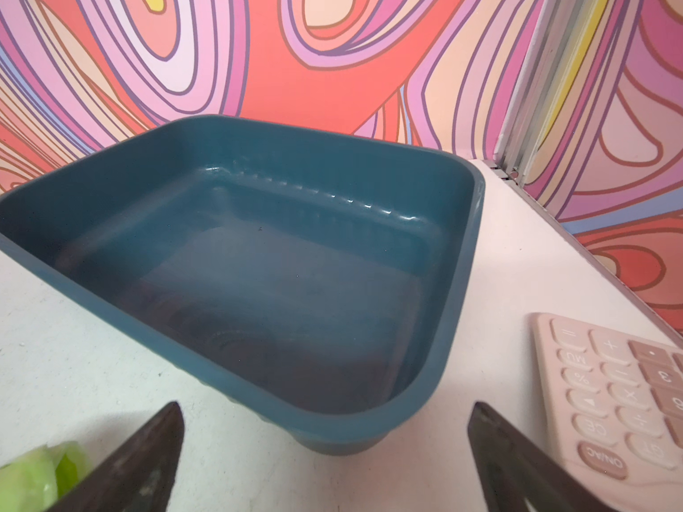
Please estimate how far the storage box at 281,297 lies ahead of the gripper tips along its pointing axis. 140 millimeters.
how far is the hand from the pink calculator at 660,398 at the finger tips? 191 millimeters.
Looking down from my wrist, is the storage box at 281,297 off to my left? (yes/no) Yes.
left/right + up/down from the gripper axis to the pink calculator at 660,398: Right: 178 millimeters, then down: 49 millimeters.
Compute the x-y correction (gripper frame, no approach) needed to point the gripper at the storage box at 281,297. Left: 37 millimeters, then down: 54 millimeters.
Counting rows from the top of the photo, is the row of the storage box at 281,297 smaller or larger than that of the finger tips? Smaller.
